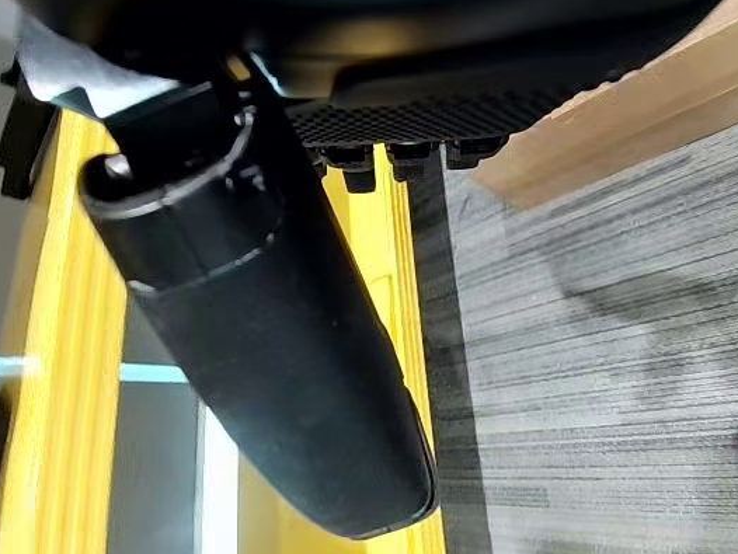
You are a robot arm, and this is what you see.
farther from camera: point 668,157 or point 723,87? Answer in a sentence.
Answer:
Point 668,157 is further.
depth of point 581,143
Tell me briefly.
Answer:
545 millimetres from the camera.
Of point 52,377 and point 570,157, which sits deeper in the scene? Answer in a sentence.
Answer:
That's point 570,157.
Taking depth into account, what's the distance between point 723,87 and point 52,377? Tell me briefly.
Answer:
Looks like 698 millimetres.
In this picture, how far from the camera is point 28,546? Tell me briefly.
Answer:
About 287 millimetres.
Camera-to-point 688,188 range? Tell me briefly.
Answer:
Approximately 557 millimetres.
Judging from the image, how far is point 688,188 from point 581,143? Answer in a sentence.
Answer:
That's roughly 156 millimetres.
